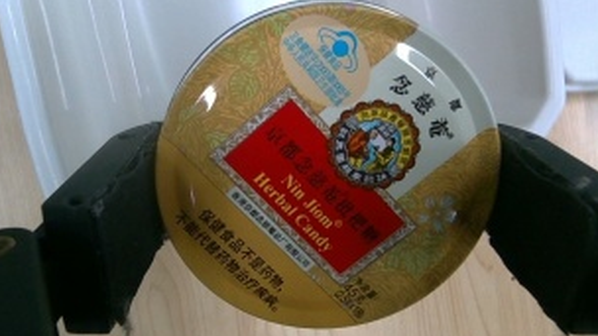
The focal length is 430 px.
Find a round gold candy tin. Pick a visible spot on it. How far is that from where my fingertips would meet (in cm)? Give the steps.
Where the fingertips would meet: pixel (320, 150), depth ≈ 11.2 cm
Round gold candy tin: pixel (329, 152), depth ≈ 8.1 cm
Forward = object depth − fingertip depth = 8.1 − 11.2 = -3.1 cm
Right of the fingertips ≈ -0.1 cm
Down from the fingertips ≈ -0.1 cm
Total distance = √(forward² + right² + down²) = √((-3.1)² + (-0.1)² + (-0.1)²) = 3.1 cm
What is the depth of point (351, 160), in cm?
8.2
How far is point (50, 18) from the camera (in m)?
0.233
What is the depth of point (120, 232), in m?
0.071
